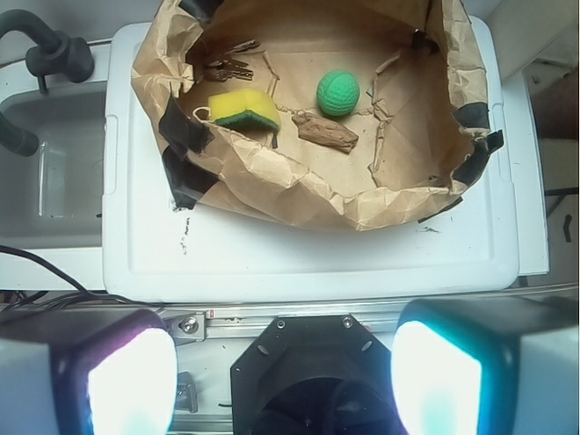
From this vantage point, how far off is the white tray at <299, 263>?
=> 0.290 m
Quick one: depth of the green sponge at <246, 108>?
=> 0.261 m
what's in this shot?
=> An open brown paper bag with black tape on it sits on a white plastic surface beside a grey sink, holding a green ball, a yellow and green sponge and some brown bits, with gripper parts along the bottom edge.
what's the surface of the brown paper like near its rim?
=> It's crinkled and creased.
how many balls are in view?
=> just one
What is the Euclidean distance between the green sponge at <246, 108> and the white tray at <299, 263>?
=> 0.151 m
